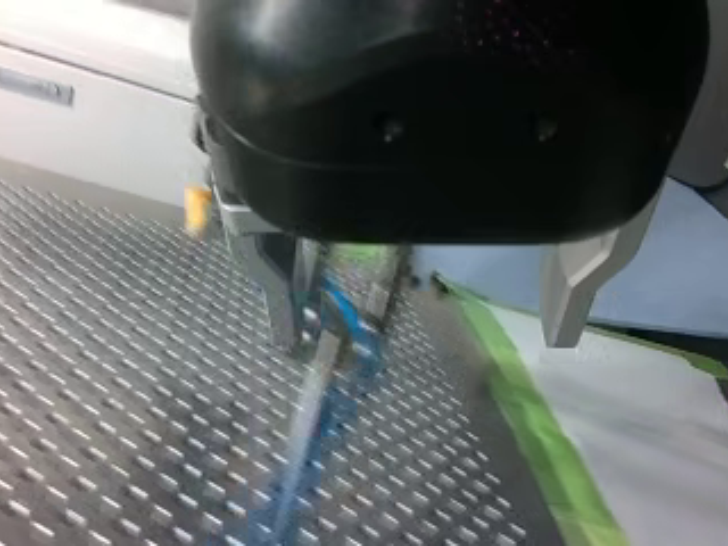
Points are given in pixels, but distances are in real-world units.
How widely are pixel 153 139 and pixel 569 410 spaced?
783mm

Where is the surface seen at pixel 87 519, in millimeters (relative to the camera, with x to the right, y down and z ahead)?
(-104, 93, 259)

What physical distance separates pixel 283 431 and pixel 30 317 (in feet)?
0.51

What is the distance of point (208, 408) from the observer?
0.35 meters

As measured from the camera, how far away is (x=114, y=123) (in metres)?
1.04

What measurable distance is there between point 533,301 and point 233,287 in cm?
37.3

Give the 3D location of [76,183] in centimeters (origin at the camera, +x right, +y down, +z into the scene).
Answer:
(-25.4, -7.9, 61.9)

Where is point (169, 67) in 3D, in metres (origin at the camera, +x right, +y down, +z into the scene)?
(-0.298, -0.315, 1.077)

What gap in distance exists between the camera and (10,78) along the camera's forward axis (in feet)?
3.34

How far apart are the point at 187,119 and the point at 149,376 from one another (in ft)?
2.50

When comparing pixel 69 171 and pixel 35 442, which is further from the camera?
pixel 69 171

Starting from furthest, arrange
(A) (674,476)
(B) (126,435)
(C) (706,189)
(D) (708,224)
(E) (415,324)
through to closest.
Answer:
(C) (706,189)
(D) (708,224)
(E) (415,324)
(A) (674,476)
(B) (126,435)

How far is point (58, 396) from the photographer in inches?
12.74

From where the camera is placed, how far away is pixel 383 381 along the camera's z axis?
44.4 centimetres

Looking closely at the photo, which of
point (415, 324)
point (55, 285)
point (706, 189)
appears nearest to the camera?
point (55, 285)

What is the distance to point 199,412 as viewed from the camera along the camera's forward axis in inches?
13.65

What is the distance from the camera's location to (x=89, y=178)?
41.62 inches

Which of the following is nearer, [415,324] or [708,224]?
[415,324]

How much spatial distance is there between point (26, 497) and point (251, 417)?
119mm

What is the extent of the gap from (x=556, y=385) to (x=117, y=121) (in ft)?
2.59

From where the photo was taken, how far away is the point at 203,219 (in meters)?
0.40

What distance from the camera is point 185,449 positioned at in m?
0.32

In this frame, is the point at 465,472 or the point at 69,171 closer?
the point at 465,472
